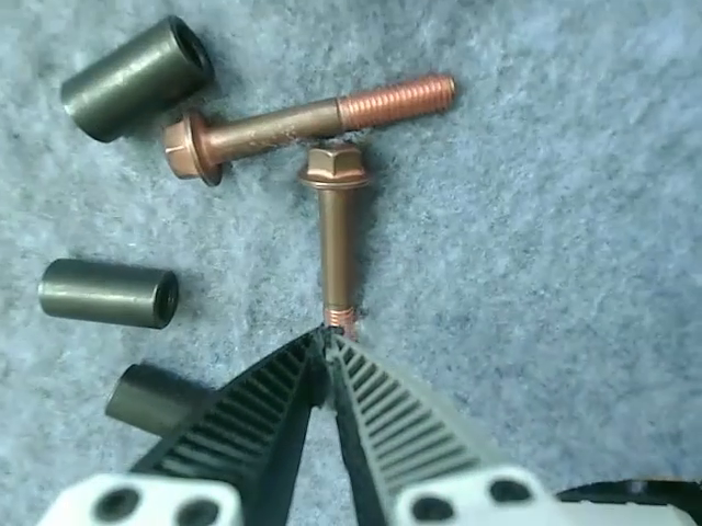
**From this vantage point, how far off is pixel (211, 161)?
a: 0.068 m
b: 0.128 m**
b: 0.128 m

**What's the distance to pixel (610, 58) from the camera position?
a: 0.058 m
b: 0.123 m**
b: 0.123 m

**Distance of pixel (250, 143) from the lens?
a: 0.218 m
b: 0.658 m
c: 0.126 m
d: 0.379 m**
c: 0.126 m

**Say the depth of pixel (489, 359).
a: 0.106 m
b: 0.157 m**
b: 0.157 m

